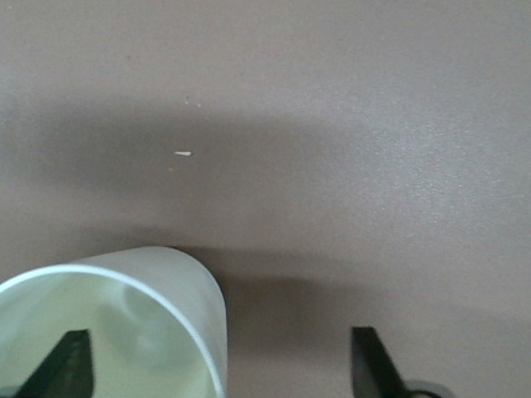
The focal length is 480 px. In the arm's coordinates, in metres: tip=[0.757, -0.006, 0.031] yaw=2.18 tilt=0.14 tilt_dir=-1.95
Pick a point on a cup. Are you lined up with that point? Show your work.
Cup: at (145, 357)
Going straight down, the gripper lands at: (220, 340)
Offset right in the image ~ -0.037 m
Offset up in the image ~ -0.020 m
Image right, in the arm's axes = (cos(yaw), sin(yaw)) = (cos(2.18), sin(2.18)) = (-0.572, 0.820)
Image up, in the arm's axes = (-sin(yaw), cos(yaw)) = (-0.820, -0.572)
Move = offset right * image right + offset up * image up = -0.037 * (-0.572, 0.820) + (-0.020) * (-0.820, -0.572) = (0.038, -0.019) m
Target = tip + move = (0.757, -0.006) + (0.038, -0.019) = (0.795, -0.025) m
Length of the move = sqrt(0.038**2 + (-0.019)**2) = 0.042 m
Lined up (within 0.02 m)? 0.042 >= 0.02, so no
